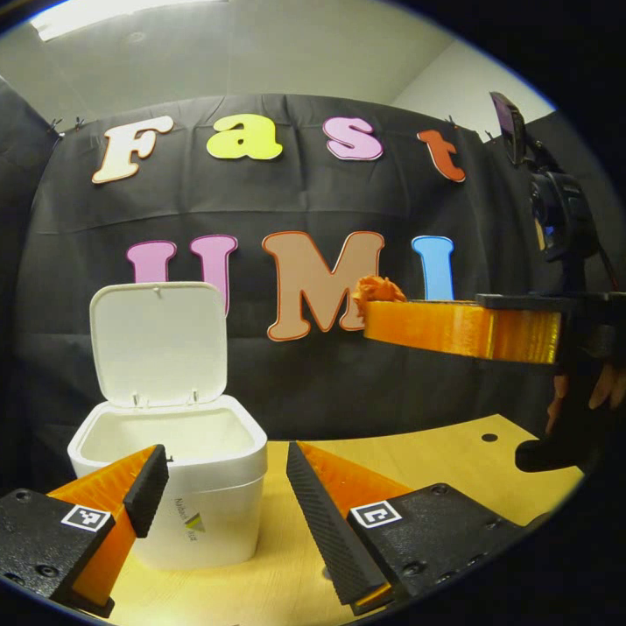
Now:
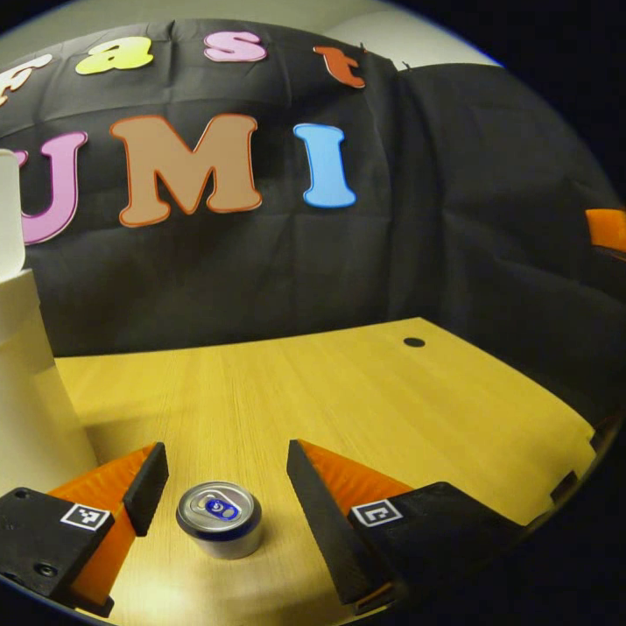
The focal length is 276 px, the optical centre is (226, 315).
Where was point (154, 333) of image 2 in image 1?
[280, 426]
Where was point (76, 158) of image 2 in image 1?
[227, 265]
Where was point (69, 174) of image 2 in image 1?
[221, 281]
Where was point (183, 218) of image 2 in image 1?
[319, 334]
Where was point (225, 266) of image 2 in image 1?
[351, 375]
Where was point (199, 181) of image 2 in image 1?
[335, 302]
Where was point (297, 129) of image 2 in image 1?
[415, 242]
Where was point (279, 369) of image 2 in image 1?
[386, 464]
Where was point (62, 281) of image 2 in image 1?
hidden
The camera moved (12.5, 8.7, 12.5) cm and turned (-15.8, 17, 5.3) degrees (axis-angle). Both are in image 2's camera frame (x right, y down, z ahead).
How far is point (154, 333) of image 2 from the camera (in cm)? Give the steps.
In image 1: (280, 426)
Lens distortion: too large to triangulate
Estimated depth ≈ 65.6 cm
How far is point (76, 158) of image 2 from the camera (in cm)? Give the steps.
In image 1: (227, 265)
Lens distortion: too large to triangulate
Estimated depth ≈ 46.5 cm
